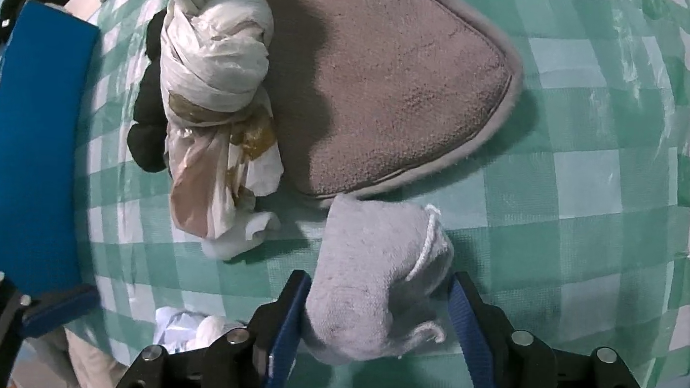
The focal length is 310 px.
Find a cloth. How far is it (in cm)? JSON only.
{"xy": [385, 255], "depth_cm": 9.4}
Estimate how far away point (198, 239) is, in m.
0.153
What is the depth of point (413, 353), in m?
0.132
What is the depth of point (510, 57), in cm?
9.7
